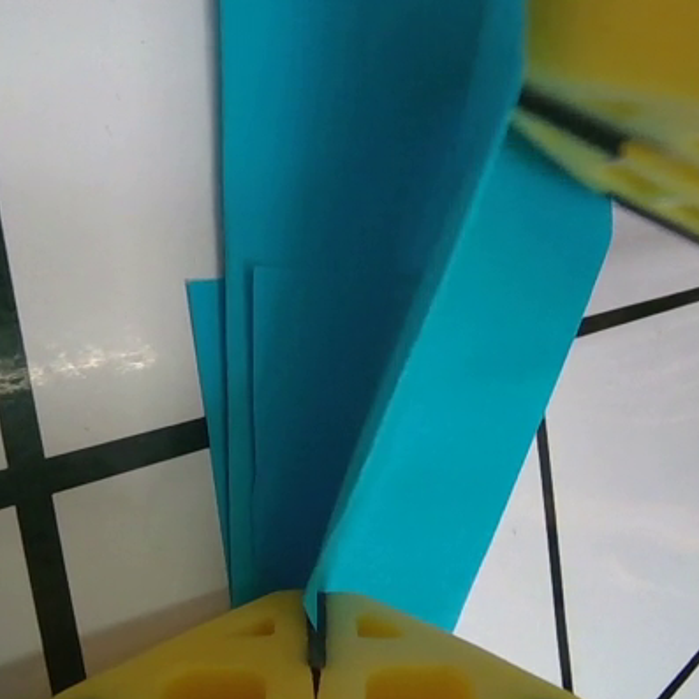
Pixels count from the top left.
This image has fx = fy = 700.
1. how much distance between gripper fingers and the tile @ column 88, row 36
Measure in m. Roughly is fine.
~0.08m
